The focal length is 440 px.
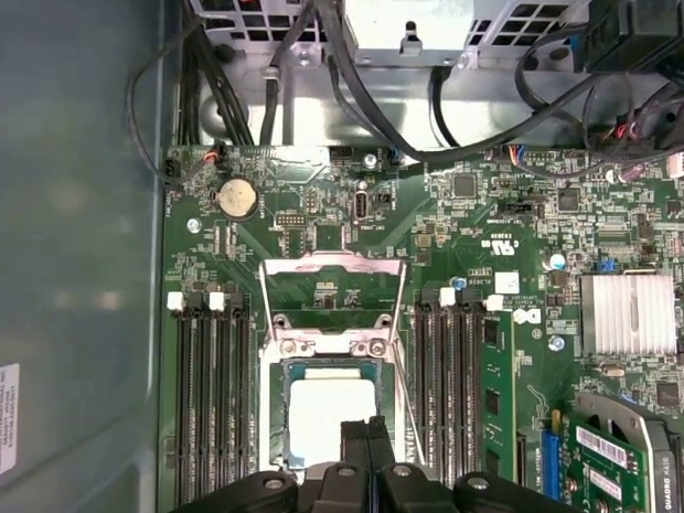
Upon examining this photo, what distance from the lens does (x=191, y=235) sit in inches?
9.20

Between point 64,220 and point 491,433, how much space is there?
20.8cm

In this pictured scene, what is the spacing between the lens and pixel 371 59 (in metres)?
0.167

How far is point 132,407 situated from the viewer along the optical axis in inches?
7.91

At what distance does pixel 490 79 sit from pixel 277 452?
24.2cm

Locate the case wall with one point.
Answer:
(1, 417)

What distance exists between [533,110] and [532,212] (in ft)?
0.215

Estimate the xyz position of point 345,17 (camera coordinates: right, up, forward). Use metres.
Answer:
(0.001, 0.089, 0.162)

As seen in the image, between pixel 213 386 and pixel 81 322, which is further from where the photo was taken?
pixel 213 386

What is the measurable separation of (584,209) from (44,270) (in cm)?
25.4

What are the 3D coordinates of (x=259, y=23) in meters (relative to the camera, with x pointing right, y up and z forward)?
(-0.044, 0.124, 0.233)

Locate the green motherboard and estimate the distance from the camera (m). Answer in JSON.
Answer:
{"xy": [509, 245], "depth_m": 0.239}

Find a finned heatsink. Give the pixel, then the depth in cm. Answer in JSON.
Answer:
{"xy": [628, 313], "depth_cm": 22.8}

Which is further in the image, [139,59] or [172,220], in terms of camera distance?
[172,220]

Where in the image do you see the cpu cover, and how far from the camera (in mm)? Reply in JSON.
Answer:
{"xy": [332, 264], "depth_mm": 232}

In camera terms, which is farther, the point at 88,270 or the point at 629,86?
the point at 629,86

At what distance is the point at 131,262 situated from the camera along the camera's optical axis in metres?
0.202

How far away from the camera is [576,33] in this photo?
0.234 meters

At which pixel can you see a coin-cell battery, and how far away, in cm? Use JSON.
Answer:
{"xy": [235, 195], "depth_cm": 23.0}

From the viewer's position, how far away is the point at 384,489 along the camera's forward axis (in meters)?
0.102

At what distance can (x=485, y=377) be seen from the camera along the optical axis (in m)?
0.220

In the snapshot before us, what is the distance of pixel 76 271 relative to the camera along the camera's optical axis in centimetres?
15.8
